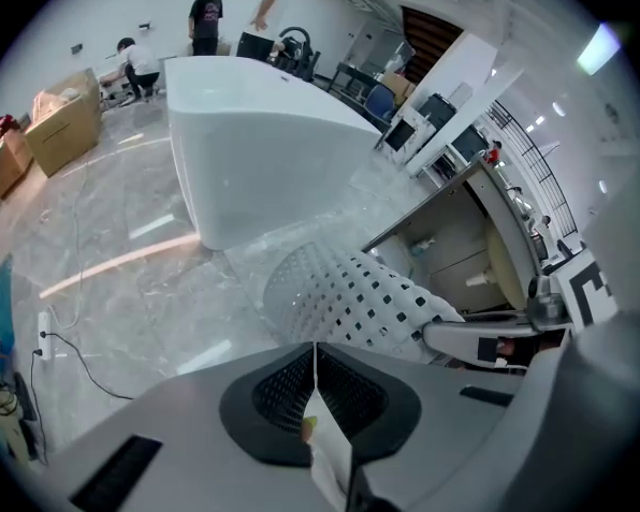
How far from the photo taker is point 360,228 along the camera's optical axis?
113.5cm

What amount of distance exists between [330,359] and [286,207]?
695 mm

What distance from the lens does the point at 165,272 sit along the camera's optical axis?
20.57 inches

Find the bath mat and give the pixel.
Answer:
[364, 298]

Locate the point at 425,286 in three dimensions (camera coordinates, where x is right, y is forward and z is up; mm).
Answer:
(607, 836, -167)

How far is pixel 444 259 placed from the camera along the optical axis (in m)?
0.80

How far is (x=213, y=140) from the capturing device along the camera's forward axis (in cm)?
27.4

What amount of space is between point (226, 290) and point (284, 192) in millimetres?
462

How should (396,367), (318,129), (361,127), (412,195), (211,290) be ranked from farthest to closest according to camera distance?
(412,195), (211,290), (361,127), (318,129), (396,367)

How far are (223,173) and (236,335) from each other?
1.860ft

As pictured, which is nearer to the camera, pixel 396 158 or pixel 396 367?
pixel 396 367

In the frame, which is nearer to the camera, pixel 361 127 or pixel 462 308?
pixel 361 127

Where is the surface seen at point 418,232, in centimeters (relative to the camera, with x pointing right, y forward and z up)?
(56.1, 85.5, 13.9)

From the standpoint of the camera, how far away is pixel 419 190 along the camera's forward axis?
2.19 metres

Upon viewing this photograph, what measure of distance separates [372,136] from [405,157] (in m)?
2.16

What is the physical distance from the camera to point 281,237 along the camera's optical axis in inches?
32.77

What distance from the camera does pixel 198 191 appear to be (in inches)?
15.16

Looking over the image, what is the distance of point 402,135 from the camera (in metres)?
1.91
